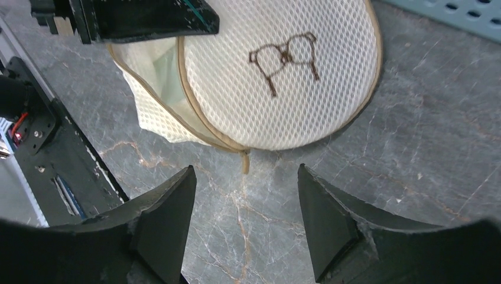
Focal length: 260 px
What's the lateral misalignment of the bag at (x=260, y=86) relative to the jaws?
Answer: Right 0.010 m
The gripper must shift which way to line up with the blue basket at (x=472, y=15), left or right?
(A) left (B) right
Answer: (B)
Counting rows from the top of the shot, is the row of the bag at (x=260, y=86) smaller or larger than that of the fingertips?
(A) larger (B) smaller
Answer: (B)
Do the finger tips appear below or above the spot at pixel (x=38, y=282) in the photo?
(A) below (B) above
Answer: (B)
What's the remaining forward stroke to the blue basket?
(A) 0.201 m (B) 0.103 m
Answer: (B)
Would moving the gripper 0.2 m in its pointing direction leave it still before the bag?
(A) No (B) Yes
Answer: (A)
